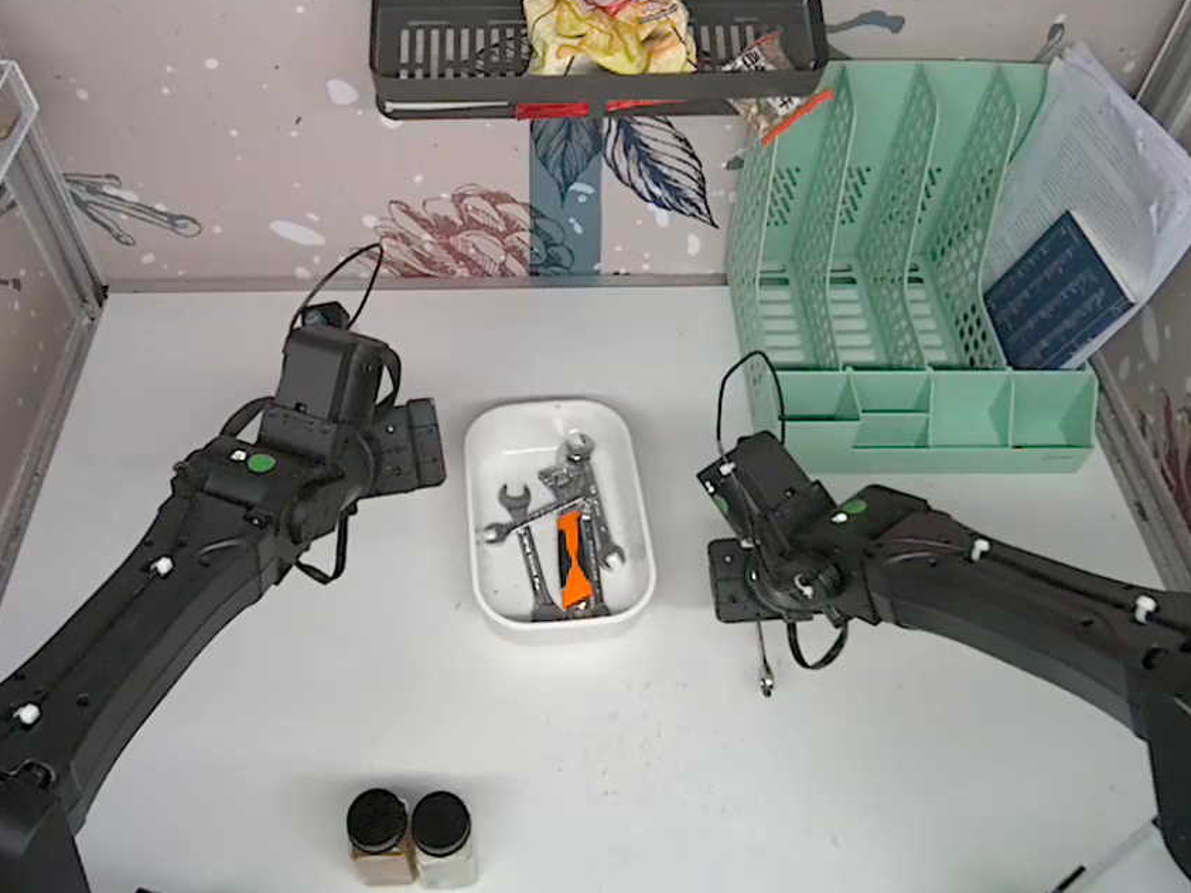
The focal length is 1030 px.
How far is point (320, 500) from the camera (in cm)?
60.6
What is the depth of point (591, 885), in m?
0.81
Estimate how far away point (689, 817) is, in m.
0.85
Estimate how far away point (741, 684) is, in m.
0.92
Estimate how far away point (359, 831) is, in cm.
74.5
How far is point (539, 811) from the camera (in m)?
0.85
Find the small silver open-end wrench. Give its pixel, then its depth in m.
(502, 531), 1.005 m
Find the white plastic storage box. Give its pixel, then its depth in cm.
(560, 500), 102.5 cm
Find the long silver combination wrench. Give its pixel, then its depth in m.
(542, 612), 0.962 m
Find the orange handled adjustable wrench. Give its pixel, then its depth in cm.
(577, 586), 96.7 cm
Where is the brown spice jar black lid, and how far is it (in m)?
(378, 821), 0.746 m
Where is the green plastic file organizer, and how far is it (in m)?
(862, 341), 1.179 m
